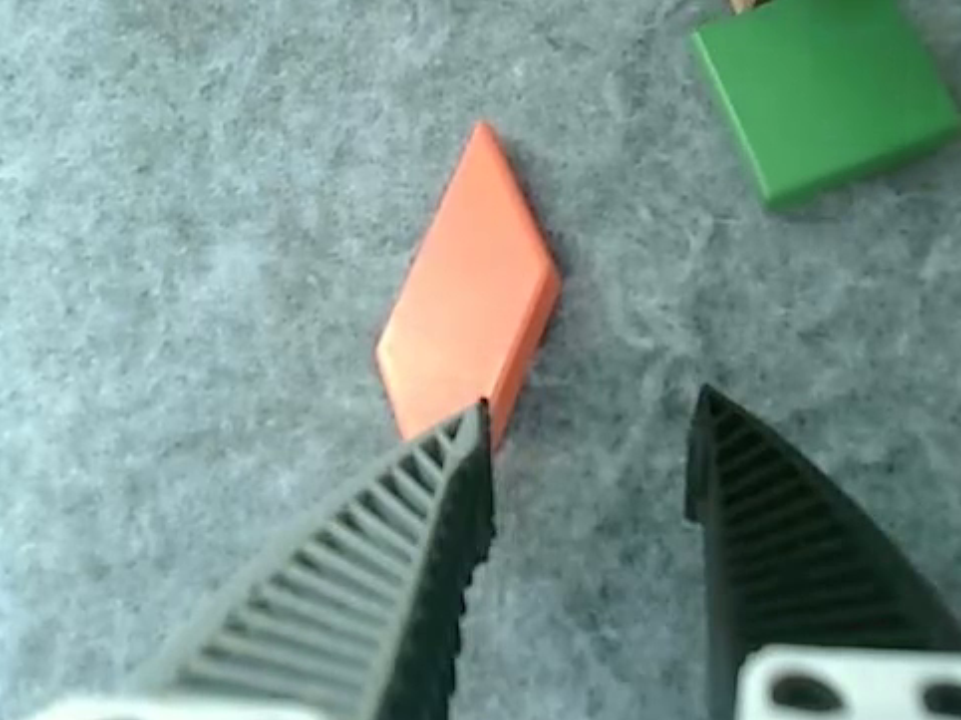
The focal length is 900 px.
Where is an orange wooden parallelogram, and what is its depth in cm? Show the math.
Location: (469, 298)
Edge pixels: (410, 267), (548, 325)
Size in pixels = √((548 - 410)² + (325 - 267)²) = 150 px
Real size ≈ 2.5 cm
Depth = focal length × real size / size in pixels = 900 × 2.5 / 150 = 15.0 cm
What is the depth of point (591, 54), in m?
0.161
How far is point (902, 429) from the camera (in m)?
0.136
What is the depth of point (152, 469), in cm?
15.3
